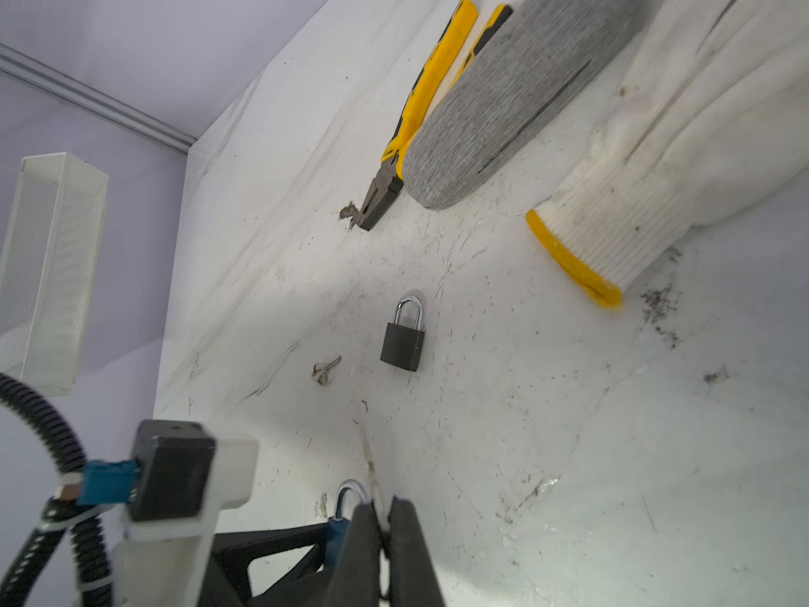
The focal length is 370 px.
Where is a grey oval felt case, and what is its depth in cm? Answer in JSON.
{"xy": [516, 106], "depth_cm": 20.9}
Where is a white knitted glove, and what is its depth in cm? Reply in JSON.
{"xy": [658, 162], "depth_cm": 17.4}
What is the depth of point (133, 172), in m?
0.721
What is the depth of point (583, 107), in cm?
21.4
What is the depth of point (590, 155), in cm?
19.7
